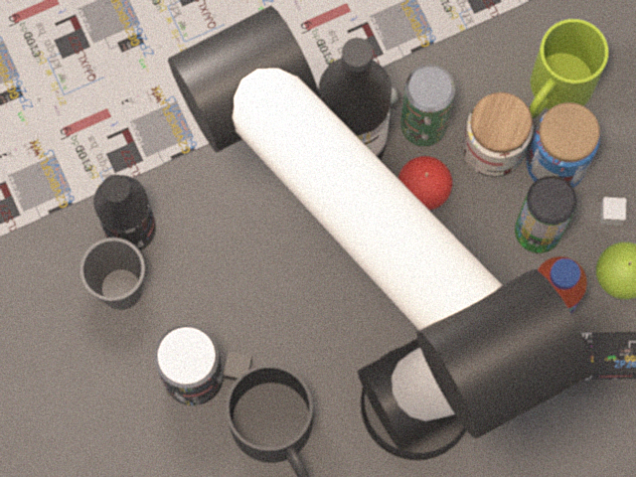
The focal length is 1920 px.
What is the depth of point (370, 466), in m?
2.070
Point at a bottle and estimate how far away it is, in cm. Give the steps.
Location: (125, 211)
Endpoints: (100, 221), (149, 204)
Size in the image = sqrt((149 - 100)^2 + (221 - 204)^2) = 52 px
Physical size ≈ 5.5 cm
Depth = focal length * physical size / size in the image = 1920 * 5.5 / 52 = 203.1 cm
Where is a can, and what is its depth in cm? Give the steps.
Location: (546, 214)
Endpoints: (523, 203), (566, 225)
Size in the image = sqrt((566 - 523)^2 + (225 - 203)^2) = 48 px
Physical size ≈ 5.1 cm
Depth = focal length * physical size / size in the image = 1920 * 5.1 / 48 = 204.0 cm
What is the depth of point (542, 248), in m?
2.103
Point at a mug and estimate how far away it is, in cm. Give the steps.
Location: (567, 61)
Endpoints: (556, 104), (584, 20)
Size in the image = sqrt((584 - 556)^2 + (104 - 20)^2) = 89 px
Physical size ≈ 10.1 cm
Depth = focal length * physical size / size in the image = 1920 * 10.1 / 89 = 217.9 cm
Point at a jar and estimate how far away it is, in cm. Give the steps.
Location: (497, 134)
Endpoints: (466, 126), (528, 142)
Size in the image = sqrt((528 - 466)^2 + (142 - 126)^2) = 64 px
Physical size ≈ 7.0 cm
Depth = focal length * physical size / size in the image = 1920 * 7.0 / 64 = 210.0 cm
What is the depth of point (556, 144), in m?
2.028
